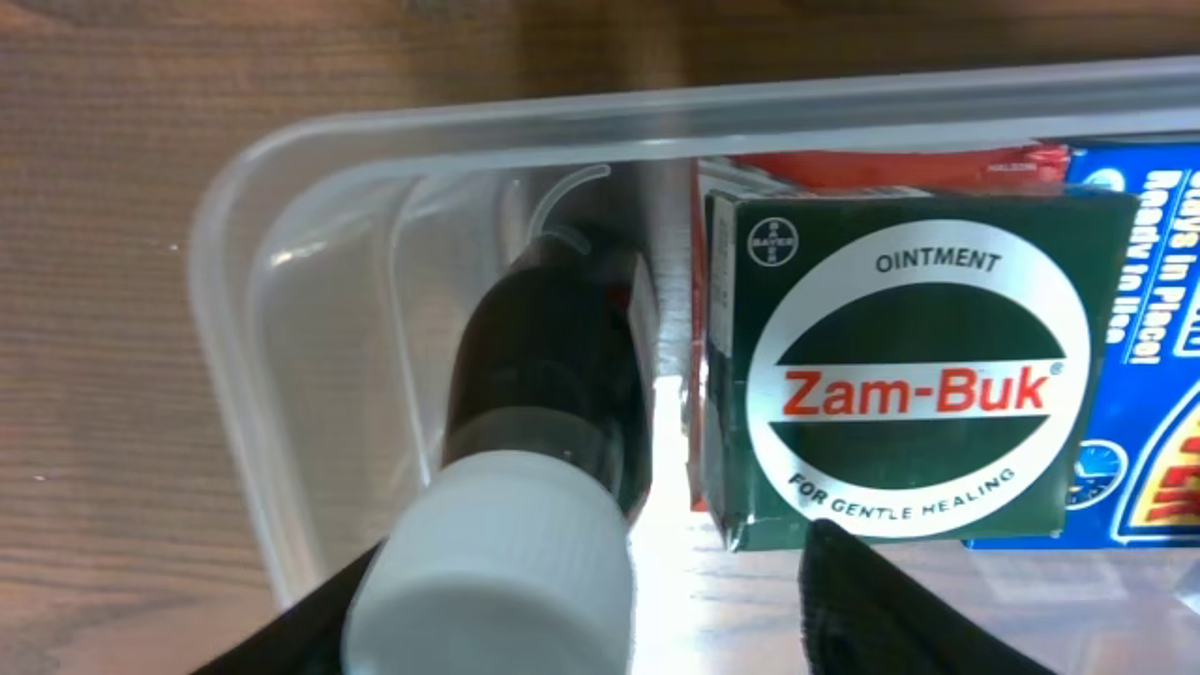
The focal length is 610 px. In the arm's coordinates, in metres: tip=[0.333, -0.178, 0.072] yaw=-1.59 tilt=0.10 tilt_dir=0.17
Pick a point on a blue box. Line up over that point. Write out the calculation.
Blue box: at (1135, 488)
Where the gripper would land: (608, 352)
Gap right in the image: about 0.131 m
Gap up in the image: about -0.021 m
Image right, in the arm's axes = (cos(yaw), sin(yaw)) = (cos(-1.59), sin(-1.59)) = (-0.019, -1.000)
Image up, in the arm's axes = (-sin(yaw), cos(yaw)) = (1.000, -0.019)
Move = gap right * image right + gap up * image up = 0.131 * (-0.019, -1.000) + (-0.021) * (1.000, -0.019) = (-0.023, -0.131) m
Target = tip + move = (0.333, -0.178) + (-0.023, -0.131) = (0.310, -0.309) m
Distance to move = sqrt((-0.023)^2 + (-0.131)^2) = 0.133 m
Lined up already (within 0.02 m)? 0.133 >= 0.02, so no
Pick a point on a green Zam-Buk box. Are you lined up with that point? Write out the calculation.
Green Zam-Buk box: at (910, 310)
Where the gripper would land: (608, 352)
Gap right in the image: about 0.049 m
Gap up in the image: about 0.035 m
Image right, in the arm's axes = (cos(yaw), sin(yaw)) = (cos(-1.59), sin(-1.59)) = (-0.019, -1.000)
Image up, in the arm's axes = (-sin(yaw), cos(yaw)) = (1.000, -0.019)
Move = gap right * image right + gap up * image up = 0.049 * (-0.019, -1.000) + 0.035 * (1.000, -0.019) = (0.034, -0.050) m
Target = tip + move = (0.333, -0.178) + (0.034, -0.050) = (0.367, -0.228) m
Distance to move = sqrt(0.034^2 + (-0.050)^2) = 0.060 m
Lined up (within 0.02 m)? 0.060 >= 0.02, so no
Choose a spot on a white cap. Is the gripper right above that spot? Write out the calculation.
White cap: at (497, 589)
Where the gripper would land: (608, 352)
Gap right in the image: about -0.008 m
Gap up in the image: about 0.022 m (measured parallel to the ground, though from here the point appears below the landing spot)
Image right, in the arm's axes = (cos(yaw), sin(yaw)) = (cos(-1.59), sin(-1.59)) = (-0.019, -1.000)
Image up, in the arm's axes = (-sin(yaw), cos(yaw)) = (1.000, -0.019)
Move = gap right * image right + gap up * image up = -0.008 * (-0.019, -1.000) + 0.022 * (1.000, -0.019) = (0.022, 0.008) m
Target = tip + move = (0.333, -0.178) + (0.022, 0.008) = (0.355, -0.170) m
Distance to move = sqrt(0.022^2 + 0.008^2) = 0.023 m
Lined up (within 0.02 m)? 0.023 >= 0.02, so no
